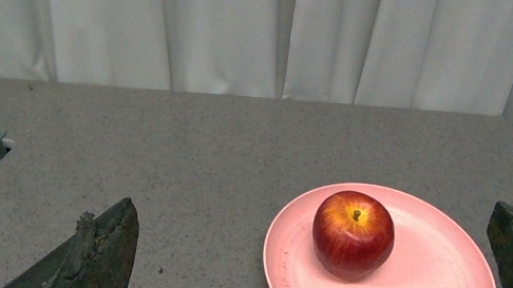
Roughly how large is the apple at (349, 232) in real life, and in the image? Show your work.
True size ≈ 7.8 cm
Endpoints: (321, 204), (381, 264)
Size in the image = sqrt((381 - 321)^2 + (264 - 204)^2) = 85 px
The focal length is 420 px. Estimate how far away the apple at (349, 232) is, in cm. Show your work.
Depth = focal length * true size / size in the image = 420 * 7.8 / 85 = 38.5 cm
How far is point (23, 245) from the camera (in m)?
0.444
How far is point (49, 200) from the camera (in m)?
0.501
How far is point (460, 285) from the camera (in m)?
0.417
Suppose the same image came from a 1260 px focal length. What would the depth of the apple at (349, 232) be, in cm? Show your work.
Depth = focal length * true size / size in the image = 1260 * 7.8 / 85 = 115.6 cm
